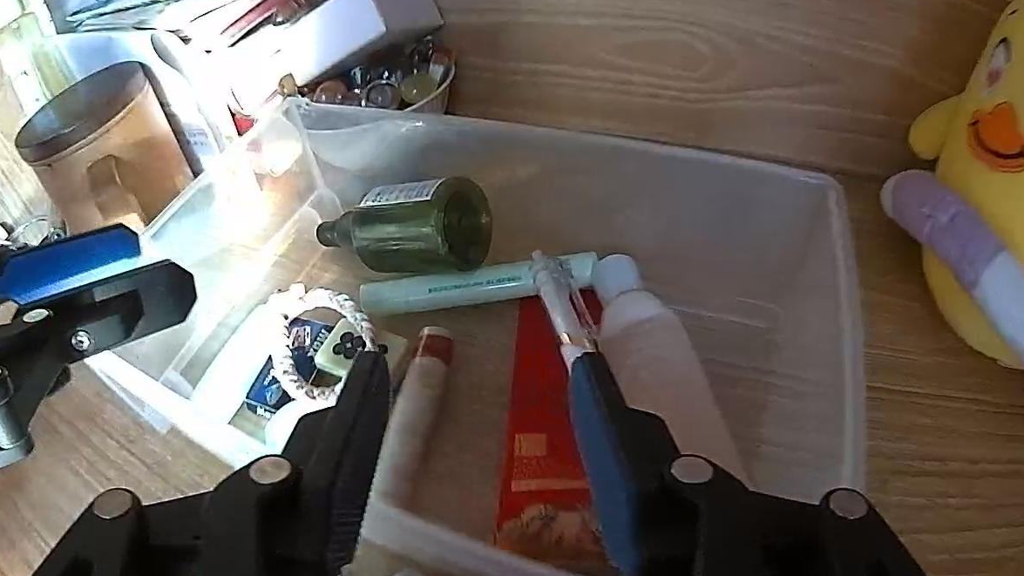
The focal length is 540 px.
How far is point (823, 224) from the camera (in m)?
0.168
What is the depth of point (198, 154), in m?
0.305
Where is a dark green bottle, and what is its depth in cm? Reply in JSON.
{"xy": [424, 226], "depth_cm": 21.9}
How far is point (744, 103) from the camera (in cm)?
28.4
